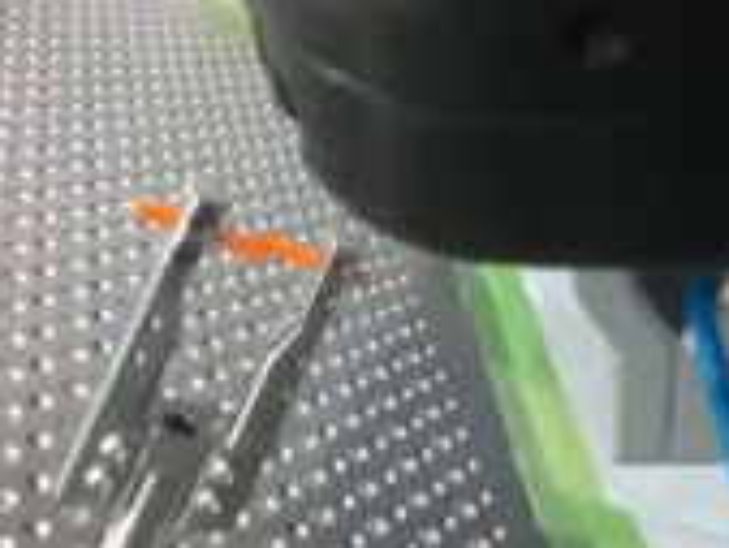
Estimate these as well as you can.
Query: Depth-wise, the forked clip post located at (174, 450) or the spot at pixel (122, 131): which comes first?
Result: The forked clip post located at (174, 450) is closer to the camera.
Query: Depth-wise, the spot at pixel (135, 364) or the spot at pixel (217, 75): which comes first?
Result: The spot at pixel (135, 364) is closer to the camera.
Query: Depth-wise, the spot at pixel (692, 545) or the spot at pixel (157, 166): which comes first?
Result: The spot at pixel (692, 545) is closer to the camera.
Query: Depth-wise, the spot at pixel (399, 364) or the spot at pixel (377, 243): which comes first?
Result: The spot at pixel (399, 364) is closer to the camera.
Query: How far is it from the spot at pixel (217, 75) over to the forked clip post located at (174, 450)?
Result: Straight line: 21.0 inches.
